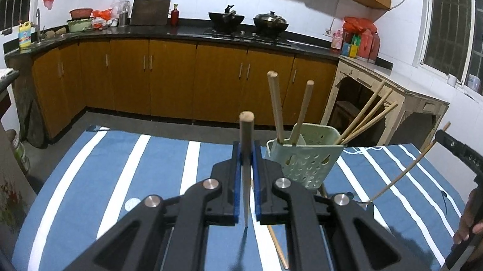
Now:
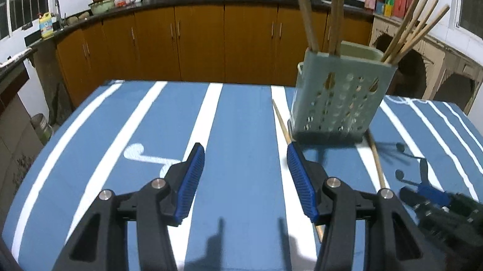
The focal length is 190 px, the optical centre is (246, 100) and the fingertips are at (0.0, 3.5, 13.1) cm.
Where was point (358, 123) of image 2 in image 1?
[313, 183]
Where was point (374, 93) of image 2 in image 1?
[326, 164]
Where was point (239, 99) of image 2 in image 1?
[215, 158]
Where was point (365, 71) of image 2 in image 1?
[319, 152]
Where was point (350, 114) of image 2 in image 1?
[307, 178]
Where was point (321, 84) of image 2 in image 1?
[284, 162]
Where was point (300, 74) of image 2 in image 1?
[268, 152]
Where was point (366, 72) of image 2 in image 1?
[319, 152]
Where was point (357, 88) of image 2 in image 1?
[311, 162]
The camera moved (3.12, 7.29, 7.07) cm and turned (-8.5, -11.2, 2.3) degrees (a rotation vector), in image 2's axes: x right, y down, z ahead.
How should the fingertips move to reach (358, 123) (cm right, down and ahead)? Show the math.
Match in image 1: (313, 183)
Lens distortion: too large to triangulate
Depth ≈ 25.0 cm
Right of the camera ≈ 16.9 cm
Down from the camera ≈ 3.5 cm
From the fingertips = (right, down, depth) - fingertips = (16.9, 3.5, 25.0) - (0.0, 3.5, 13.1) = (16.9, 0.0, 11.9) cm
Would the fingertips close on that exact spot? no
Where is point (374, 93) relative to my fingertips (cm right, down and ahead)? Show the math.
Match in image 1: (326, 164)
Lens distortion: too large to triangulate
Depth ≈ 21.6 cm
Right of the camera ≈ 17.4 cm
Down from the camera ≈ -0.9 cm
From the fingertips = (right, down, depth) - fingertips = (17.4, -0.9, 21.6) - (0.0, 3.5, 13.1) = (17.4, -4.4, 8.5) cm
Would the fingertips close on that exact spot? no
